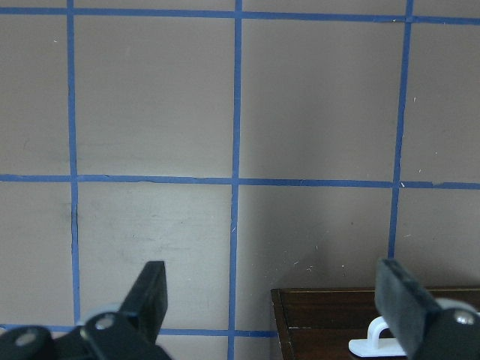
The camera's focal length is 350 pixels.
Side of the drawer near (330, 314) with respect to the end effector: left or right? Right
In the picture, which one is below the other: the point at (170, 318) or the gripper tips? The point at (170, 318)
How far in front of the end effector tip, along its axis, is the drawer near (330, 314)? 10.4 in
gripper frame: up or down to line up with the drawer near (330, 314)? Down
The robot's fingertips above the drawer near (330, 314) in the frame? Yes
